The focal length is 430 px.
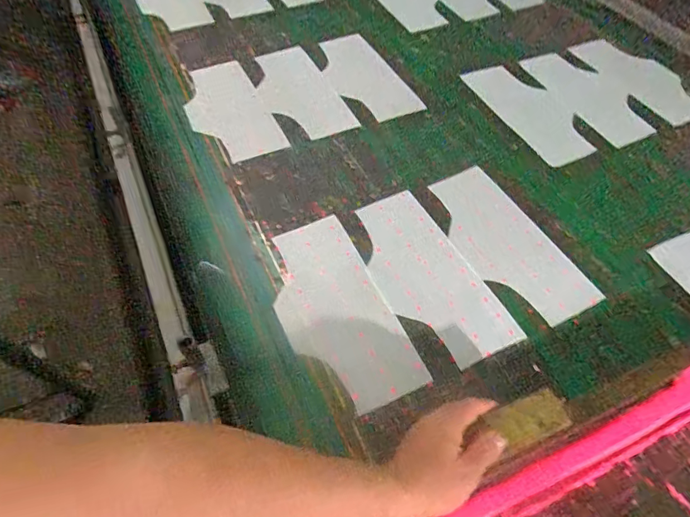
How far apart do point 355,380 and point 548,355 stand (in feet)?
0.881

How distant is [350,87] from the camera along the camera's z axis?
48.18 inches

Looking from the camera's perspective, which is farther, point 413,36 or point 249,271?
point 413,36

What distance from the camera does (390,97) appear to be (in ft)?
3.736

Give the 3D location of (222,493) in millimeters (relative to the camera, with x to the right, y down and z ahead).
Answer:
(-97, 187, 341)

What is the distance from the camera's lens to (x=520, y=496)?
493 millimetres

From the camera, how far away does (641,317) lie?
24.57 inches

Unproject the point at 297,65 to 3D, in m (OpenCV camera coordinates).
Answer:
(-0.123, -0.497, 1.105)

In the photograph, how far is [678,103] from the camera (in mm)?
948

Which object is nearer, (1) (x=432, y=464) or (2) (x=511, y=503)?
(1) (x=432, y=464)

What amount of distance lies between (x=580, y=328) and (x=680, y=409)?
0.485 feet

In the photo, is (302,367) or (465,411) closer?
(465,411)

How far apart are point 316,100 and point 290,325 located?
2.714ft

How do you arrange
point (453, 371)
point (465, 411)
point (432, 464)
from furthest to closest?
point (453, 371), point (465, 411), point (432, 464)

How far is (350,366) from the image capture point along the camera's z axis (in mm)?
585

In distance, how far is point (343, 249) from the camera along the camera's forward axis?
26.77 inches

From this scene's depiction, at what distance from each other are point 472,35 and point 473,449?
118.9 centimetres

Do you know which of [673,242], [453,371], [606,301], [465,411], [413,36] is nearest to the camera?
[465,411]

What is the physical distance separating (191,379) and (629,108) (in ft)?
3.375

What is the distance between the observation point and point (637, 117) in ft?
3.036

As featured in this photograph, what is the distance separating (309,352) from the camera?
1.953 ft

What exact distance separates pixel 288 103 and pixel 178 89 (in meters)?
0.363

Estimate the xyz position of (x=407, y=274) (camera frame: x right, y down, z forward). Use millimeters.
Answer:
(96, 25, 662)
